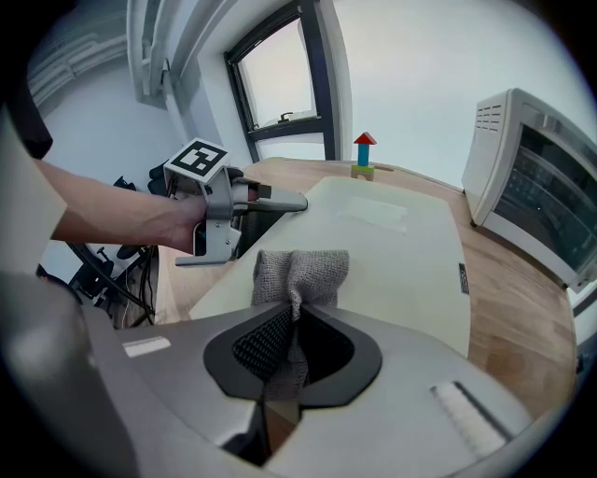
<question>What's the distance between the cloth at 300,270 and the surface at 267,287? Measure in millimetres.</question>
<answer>Somewhere around 32 millimetres.</answer>
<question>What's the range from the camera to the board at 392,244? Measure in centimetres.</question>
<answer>The depth is 13.9 centimetres.</answer>
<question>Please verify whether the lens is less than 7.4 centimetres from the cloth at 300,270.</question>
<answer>no</answer>
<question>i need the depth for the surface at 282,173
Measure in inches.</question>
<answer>Depth: 21.5 inches.</answer>
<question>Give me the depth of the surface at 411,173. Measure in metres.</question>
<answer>Around 0.387 metres.</answer>
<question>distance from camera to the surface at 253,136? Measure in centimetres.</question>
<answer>That's 117.9 centimetres.</answer>
